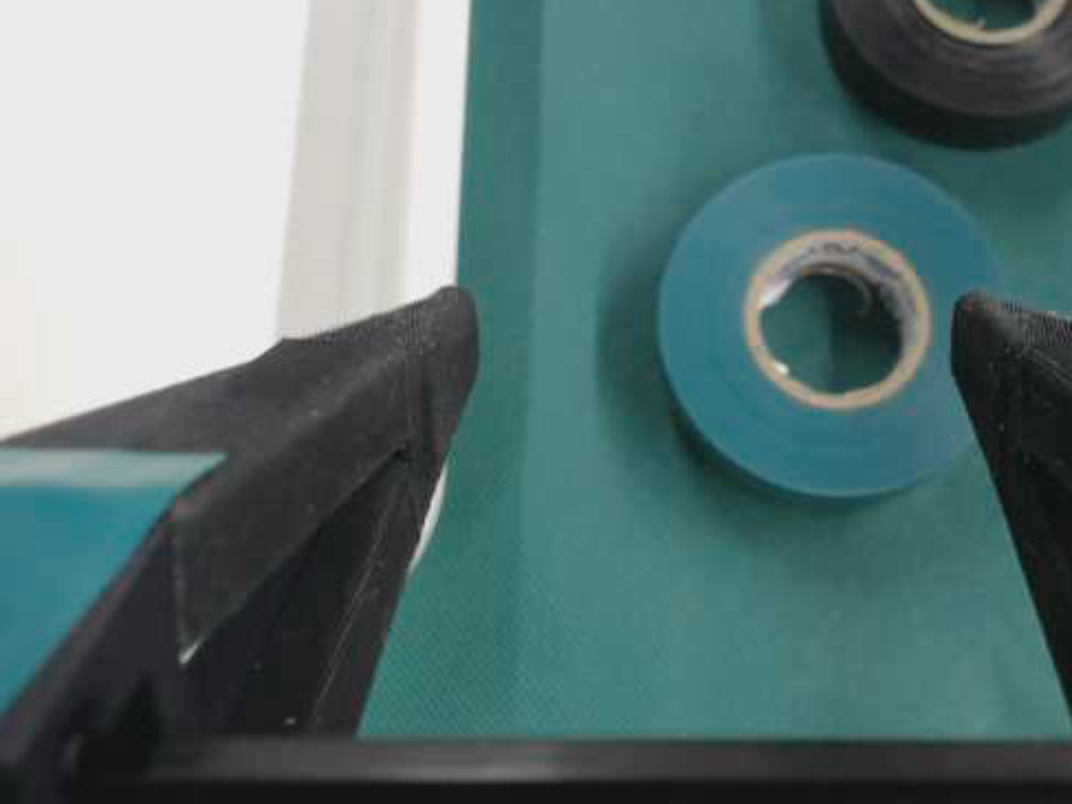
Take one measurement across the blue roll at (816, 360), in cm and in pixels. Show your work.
Actual size ≈ 7.1 cm
Edge pixels: (792, 489), (855, 156)
Apparent size = √((855 − 792)² + (489 − 156)²) = 339 px
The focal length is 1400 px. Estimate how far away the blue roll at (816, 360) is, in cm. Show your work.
Distance from the camera = focal length × actual size ÷ apparent size = 1400 × 7.1 ÷ 339 = 29.3 cm
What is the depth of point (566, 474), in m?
0.28
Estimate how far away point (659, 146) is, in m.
0.31
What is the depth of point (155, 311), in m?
0.29
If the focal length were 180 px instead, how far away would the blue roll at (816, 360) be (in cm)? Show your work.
Distance from the camera = focal length × actual size ÷ apparent size = 180 × 7.1 ÷ 339 = 3.8 cm
